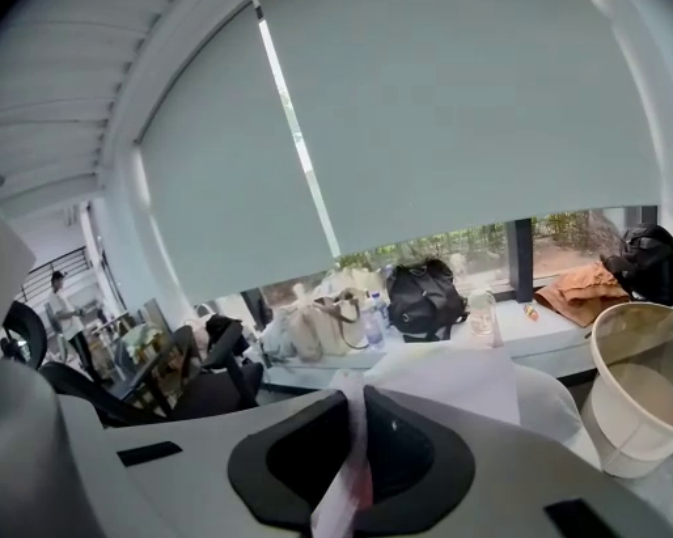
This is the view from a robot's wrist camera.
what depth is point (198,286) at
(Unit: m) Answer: 1.552 metres
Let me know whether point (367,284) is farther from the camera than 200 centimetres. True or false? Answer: false
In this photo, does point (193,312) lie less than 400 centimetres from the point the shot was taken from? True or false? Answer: true
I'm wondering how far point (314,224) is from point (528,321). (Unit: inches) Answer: 40.5 inches
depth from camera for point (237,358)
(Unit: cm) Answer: 121.3 centimetres
